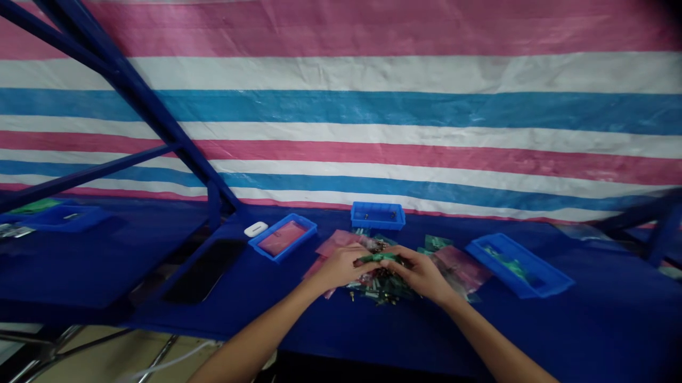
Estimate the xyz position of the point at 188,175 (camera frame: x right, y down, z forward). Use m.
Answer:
(-0.469, -0.070, 0.519)

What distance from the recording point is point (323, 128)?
39.0 centimetres

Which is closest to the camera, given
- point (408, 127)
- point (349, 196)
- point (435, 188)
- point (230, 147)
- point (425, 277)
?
point (425, 277)

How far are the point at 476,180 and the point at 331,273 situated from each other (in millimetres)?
461

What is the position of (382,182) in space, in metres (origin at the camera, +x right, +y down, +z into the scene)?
(0.127, -0.041, 0.503)

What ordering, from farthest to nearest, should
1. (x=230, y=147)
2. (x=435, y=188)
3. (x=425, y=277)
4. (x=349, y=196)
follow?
(x=349, y=196) → (x=435, y=188) → (x=230, y=147) → (x=425, y=277)

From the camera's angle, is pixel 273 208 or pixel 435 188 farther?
pixel 273 208

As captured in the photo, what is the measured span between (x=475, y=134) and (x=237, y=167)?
60.4 centimetres

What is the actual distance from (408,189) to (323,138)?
0.309 m

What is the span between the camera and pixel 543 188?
0.417m

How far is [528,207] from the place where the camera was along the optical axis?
0.454 m

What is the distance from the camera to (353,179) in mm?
507

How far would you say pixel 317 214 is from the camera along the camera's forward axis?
0.648 m

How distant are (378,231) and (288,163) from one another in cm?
35.9

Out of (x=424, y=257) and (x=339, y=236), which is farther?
(x=339, y=236)

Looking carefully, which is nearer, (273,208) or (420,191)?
(420,191)

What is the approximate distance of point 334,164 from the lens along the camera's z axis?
1.535 feet

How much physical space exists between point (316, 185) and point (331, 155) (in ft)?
0.440

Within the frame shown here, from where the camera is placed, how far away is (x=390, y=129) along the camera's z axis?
1.239ft

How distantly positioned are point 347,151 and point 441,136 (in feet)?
0.711

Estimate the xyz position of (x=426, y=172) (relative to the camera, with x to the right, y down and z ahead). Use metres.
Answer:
(0.235, -0.074, 0.456)

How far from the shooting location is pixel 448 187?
18.51 inches

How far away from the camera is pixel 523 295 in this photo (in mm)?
325
